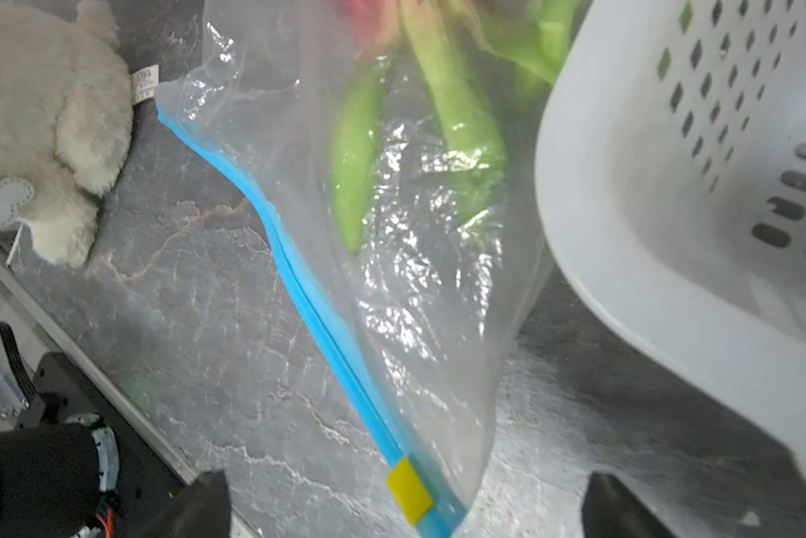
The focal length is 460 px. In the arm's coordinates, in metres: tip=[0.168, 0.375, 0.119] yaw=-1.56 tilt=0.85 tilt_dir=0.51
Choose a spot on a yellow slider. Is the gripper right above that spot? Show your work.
Yellow slider: pixel (410, 491)
Where the gripper would land: (541, 429)
Offset right in the picture: about -0.018 m
Offset up in the picture: about -0.009 m
Picture right, in the arm's axes = (cos(yaw), sin(yaw)) = (cos(-1.56), sin(-1.56)) = (0.011, -1.000)
Picture up, in the arm's axes = (-sin(yaw), cos(yaw)) = (1.000, 0.011)
Move = offset right * picture right + offset up * picture up = -0.018 * (0.011, -1.000) + (-0.009) * (1.000, 0.011) = (-0.009, 0.018) m
Goal = tip + move = (0.168, 0.375) + (-0.009, 0.018) = (0.159, 0.393) m
Length of the move = sqrt((-0.009)^2 + 0.018^2) = 0.02012 m
Lined up (within 0.02 m)? 0.02012 >= 0.02, so no
